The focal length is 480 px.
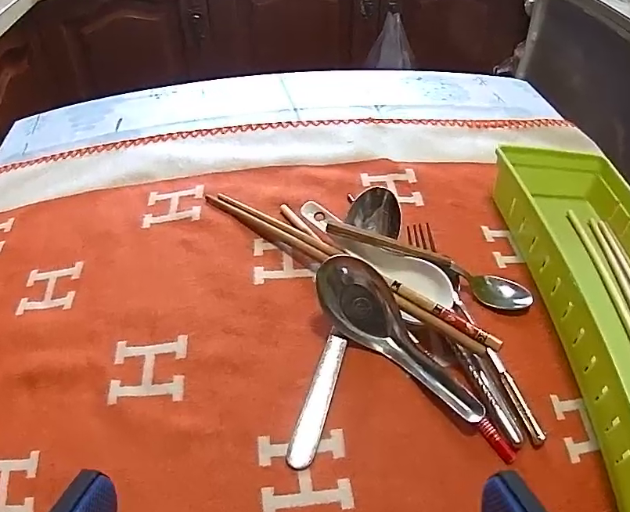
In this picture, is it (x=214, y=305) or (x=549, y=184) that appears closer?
(x=214, y=305)

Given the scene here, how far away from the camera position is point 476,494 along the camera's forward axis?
0.219 metres

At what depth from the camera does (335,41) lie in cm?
100.5

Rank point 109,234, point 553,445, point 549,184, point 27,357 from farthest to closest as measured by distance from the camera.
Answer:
point 549,184 → point 109,234 → point 27,357 → point 553,445

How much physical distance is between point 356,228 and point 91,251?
0.196m

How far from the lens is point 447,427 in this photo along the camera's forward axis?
24.7 centimetres

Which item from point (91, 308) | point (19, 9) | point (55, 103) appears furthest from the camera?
point (55, 103)

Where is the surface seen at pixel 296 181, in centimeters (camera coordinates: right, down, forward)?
(-1.5, -6.2, 39.3)

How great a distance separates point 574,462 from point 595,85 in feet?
2.793

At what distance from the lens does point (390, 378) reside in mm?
268

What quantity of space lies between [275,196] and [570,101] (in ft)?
2.719

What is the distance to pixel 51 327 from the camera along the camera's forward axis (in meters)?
0.288

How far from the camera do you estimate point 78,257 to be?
0.334m

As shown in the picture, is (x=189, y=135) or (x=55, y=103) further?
(x=55, y=103)

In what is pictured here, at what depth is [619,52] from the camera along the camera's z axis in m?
0.720

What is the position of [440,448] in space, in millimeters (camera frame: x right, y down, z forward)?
(68, 101, 238)

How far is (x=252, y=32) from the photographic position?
37.71 inches

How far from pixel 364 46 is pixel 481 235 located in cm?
81.5

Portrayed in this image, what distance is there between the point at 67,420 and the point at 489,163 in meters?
0.400

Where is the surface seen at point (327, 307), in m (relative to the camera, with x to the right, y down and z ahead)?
(0.007, 0.029, 0.277)

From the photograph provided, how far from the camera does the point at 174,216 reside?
363mm

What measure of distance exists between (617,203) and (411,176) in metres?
0.185

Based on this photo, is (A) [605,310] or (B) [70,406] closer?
(B) [70,406]
